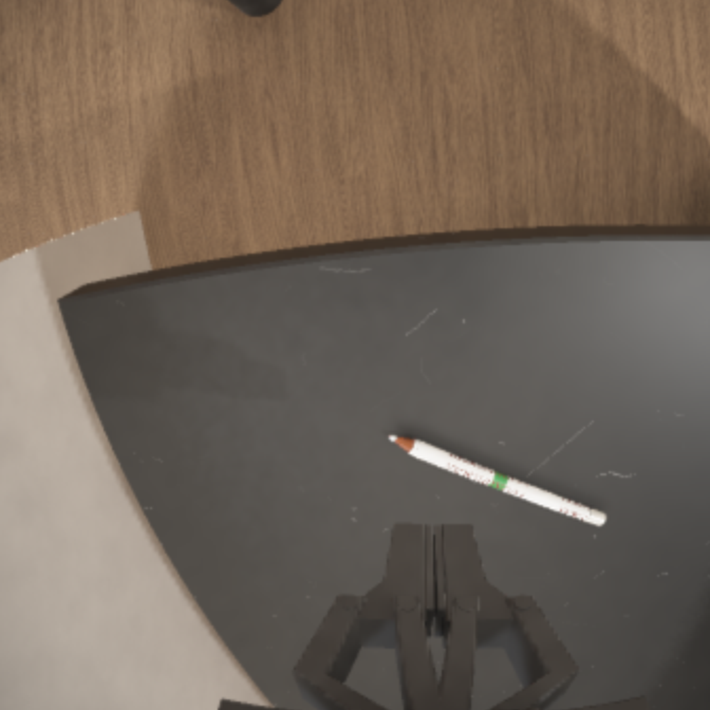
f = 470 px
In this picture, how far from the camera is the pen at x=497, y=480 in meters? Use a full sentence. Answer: The pen at x=497, y=480 is at a depth of 0.214 m.
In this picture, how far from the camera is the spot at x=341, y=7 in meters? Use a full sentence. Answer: The spot at x=341, y=7 is at a depth of 0.658 m.
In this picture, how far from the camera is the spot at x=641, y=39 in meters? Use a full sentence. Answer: The spot at x=641, y=39 is at a depth of 0.609 m.
